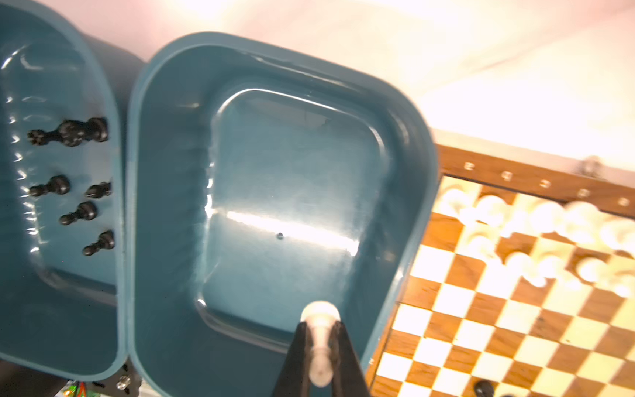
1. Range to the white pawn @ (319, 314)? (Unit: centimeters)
9 centimeters
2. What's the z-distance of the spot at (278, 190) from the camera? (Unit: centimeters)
20 centimeters
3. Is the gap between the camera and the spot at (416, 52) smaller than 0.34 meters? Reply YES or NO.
YES
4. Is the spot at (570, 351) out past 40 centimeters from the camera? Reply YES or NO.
NO
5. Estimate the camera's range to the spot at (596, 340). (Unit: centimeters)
19 centimeters
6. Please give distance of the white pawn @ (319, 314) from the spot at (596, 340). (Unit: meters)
0.24 meters
